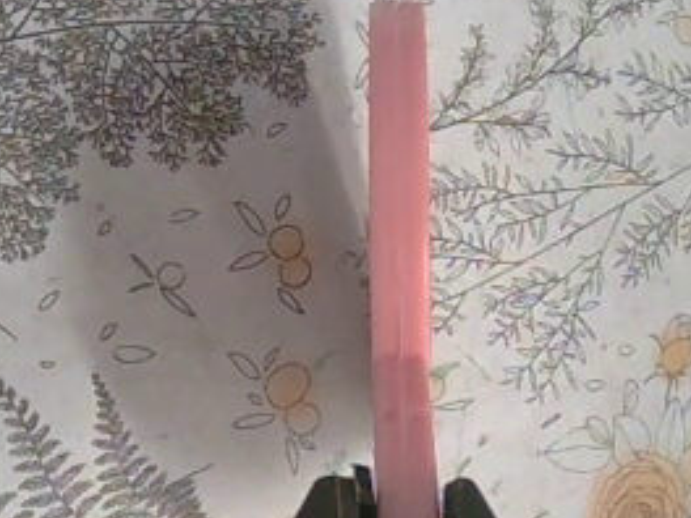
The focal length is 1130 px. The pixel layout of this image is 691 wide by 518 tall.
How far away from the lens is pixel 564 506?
331mm

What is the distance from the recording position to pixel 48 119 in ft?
0.874

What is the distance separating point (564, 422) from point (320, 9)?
138 mm

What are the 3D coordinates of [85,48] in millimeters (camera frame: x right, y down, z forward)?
(-60, -48, 270)

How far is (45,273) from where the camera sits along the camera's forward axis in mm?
265

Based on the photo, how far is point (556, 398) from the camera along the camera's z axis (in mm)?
329

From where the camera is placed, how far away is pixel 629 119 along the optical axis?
341 millimetres

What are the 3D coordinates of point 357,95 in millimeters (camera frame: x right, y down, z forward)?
(4, -42, 301)

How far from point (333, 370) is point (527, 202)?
0.077 meters

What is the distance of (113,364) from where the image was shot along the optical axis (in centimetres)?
27.2

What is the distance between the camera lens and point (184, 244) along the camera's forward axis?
11.03 inches

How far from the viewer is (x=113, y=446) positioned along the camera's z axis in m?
0.272

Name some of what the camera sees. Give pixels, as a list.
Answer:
- pink bristle brush [399,234]

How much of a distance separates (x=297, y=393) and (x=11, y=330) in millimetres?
73
